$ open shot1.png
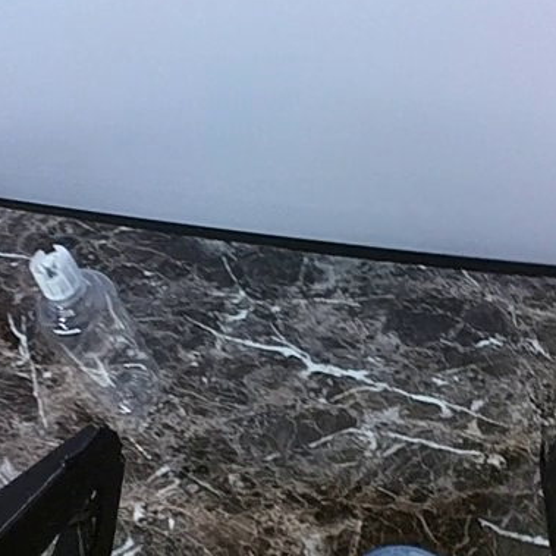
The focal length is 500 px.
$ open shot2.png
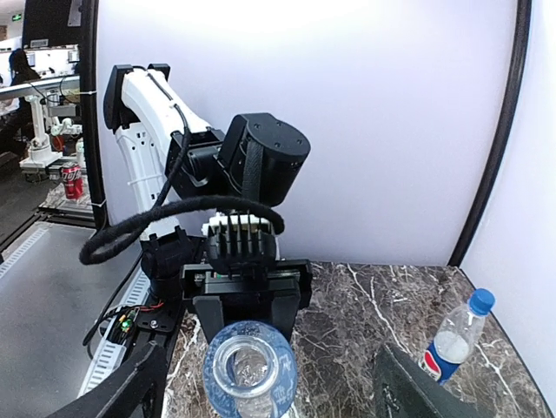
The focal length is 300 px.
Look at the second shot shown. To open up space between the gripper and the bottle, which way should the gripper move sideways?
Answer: left
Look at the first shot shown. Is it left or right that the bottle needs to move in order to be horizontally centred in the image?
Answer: right
